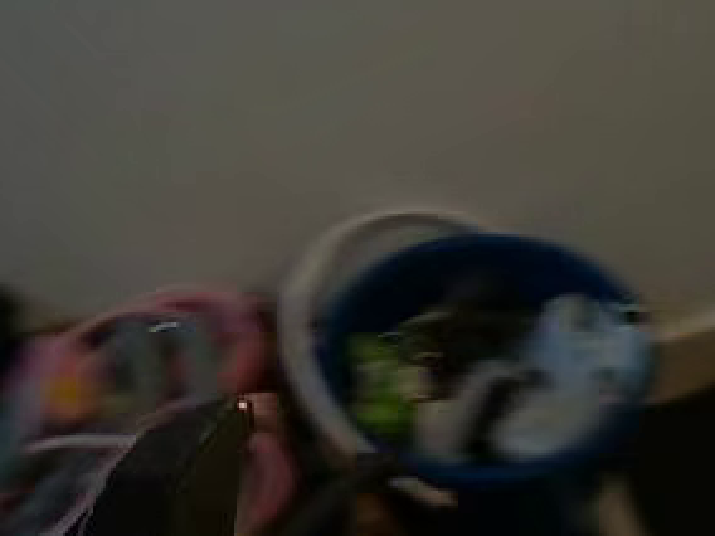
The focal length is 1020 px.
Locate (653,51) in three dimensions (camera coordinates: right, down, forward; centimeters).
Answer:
(25.6, -18.8, 87.1)

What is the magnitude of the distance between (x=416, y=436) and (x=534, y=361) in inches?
4.47

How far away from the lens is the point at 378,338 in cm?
85.3

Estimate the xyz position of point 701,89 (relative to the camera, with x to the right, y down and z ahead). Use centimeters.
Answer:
(31.3, -16.3, 91.4)

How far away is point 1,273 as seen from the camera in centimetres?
88.7

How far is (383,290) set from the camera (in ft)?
2.838

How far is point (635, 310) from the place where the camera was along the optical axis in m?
0.798

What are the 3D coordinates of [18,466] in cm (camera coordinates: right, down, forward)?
(-24.2, 14.3, 75.7)

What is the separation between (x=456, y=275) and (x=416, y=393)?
0.112 m

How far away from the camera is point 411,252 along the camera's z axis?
2.826 ft

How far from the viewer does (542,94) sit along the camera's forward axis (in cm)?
87.9

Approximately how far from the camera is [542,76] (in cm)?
86.9

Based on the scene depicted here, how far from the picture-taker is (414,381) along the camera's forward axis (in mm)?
820

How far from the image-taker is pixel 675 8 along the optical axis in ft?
2.793

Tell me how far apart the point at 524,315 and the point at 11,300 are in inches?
16.74
